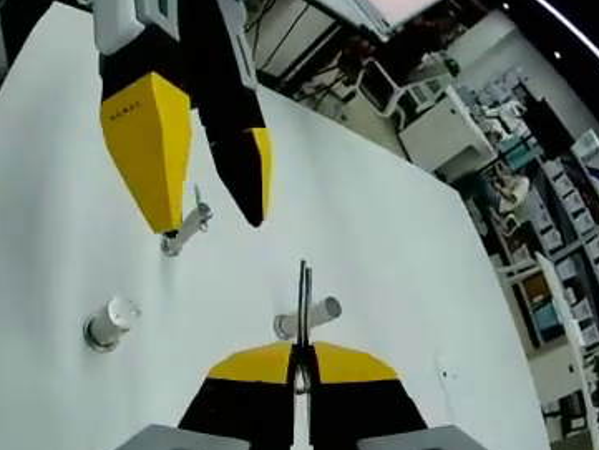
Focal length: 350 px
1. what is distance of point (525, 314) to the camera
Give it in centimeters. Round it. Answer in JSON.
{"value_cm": 420}
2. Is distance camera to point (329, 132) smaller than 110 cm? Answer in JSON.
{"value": true}
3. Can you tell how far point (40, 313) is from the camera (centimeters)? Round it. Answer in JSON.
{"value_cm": 18}
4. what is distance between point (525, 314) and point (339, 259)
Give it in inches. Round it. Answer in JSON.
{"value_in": 201}
